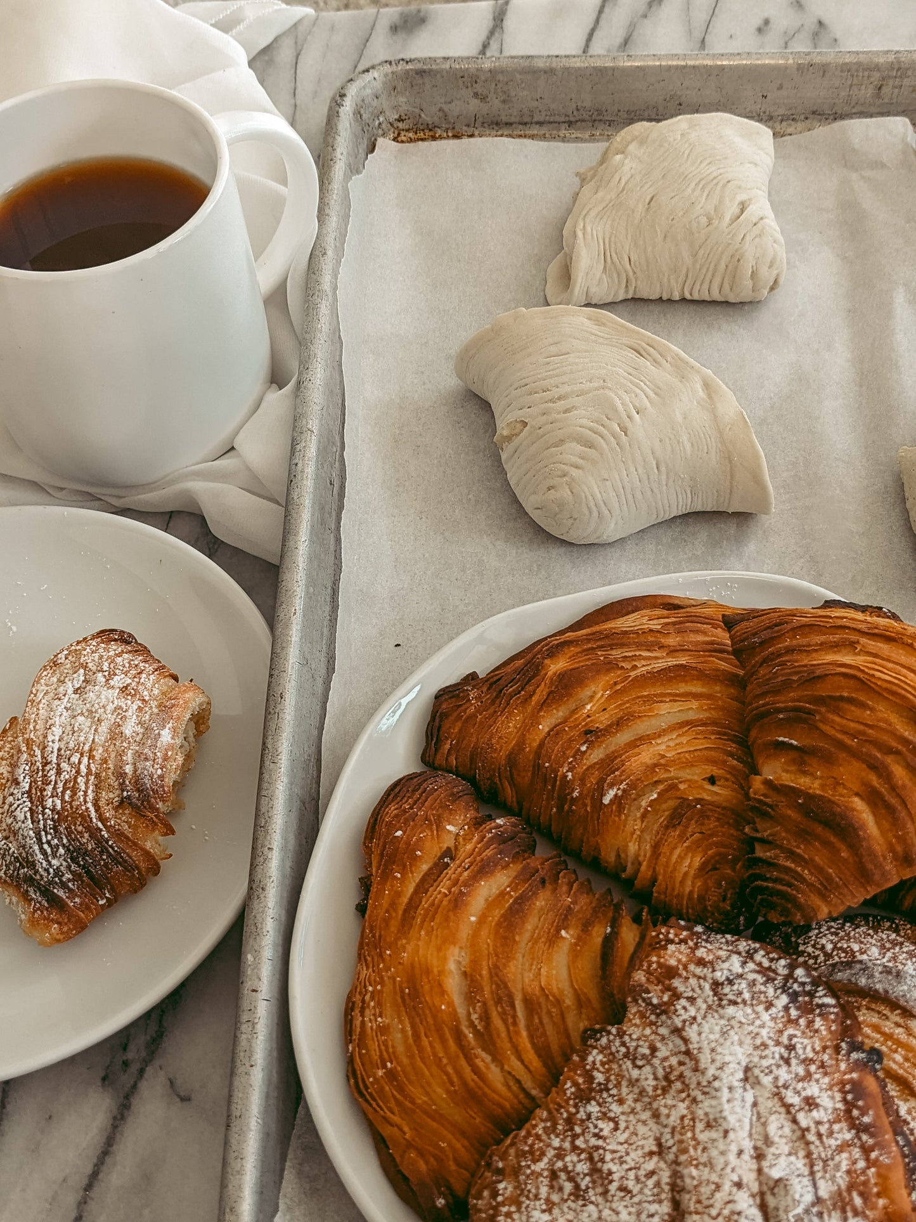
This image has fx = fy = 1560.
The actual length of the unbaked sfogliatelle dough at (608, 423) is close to 10.7 centimeters.
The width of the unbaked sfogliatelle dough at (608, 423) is 6.8 centimeters.
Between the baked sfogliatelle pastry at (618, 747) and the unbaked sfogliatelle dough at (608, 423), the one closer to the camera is the baked sfogliatelle pastry.
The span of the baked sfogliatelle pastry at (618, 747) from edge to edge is 8.0 centimeters.
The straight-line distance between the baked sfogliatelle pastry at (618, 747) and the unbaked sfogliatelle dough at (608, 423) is 11.9 centimeters.
